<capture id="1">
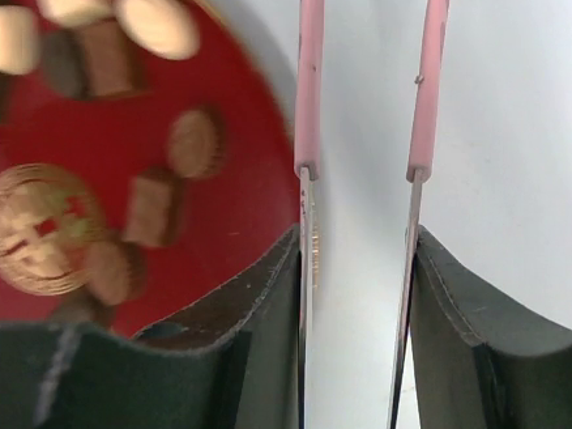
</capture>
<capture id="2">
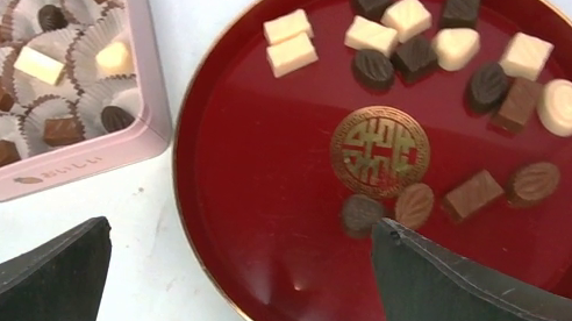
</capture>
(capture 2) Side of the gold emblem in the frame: right.
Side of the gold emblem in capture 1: left.
